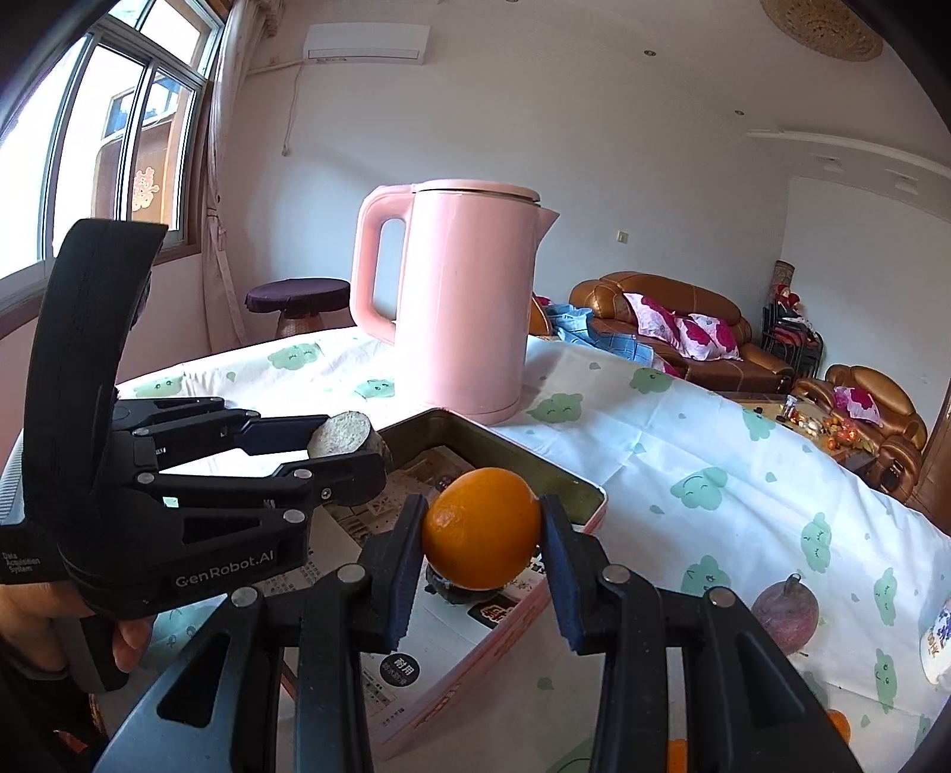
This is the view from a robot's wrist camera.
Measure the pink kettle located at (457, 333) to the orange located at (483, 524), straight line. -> That's roughly 24.9 cm.
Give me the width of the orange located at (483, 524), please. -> It's about 3.7 cm across.
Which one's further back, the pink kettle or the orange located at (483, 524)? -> The pink kettle is deeper.
